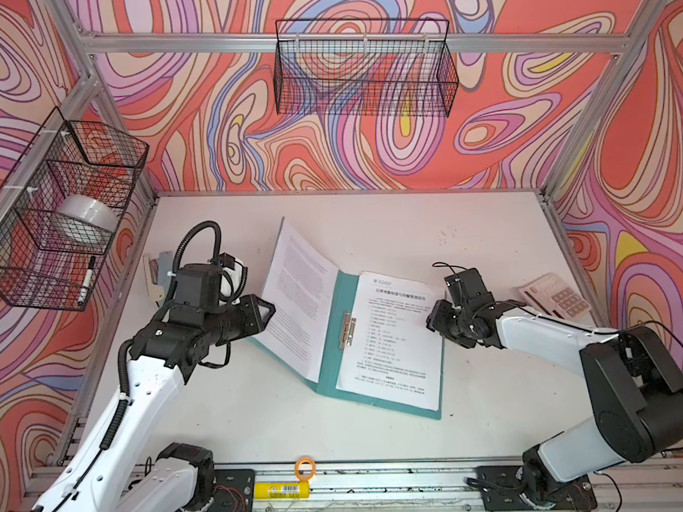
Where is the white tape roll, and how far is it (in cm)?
(96, 211), 77.2 cm
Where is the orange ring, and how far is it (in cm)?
(302, 459), 77.1 cm
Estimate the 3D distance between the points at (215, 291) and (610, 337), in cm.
52.5
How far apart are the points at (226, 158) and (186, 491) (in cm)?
82.7
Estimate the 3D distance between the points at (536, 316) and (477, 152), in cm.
67.1
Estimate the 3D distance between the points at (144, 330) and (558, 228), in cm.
113.6
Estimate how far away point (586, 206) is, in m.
1.11
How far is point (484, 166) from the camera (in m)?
1.23
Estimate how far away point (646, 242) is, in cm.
88.7
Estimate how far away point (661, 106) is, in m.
0.85
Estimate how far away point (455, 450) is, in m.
0.80
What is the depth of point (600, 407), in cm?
48.2
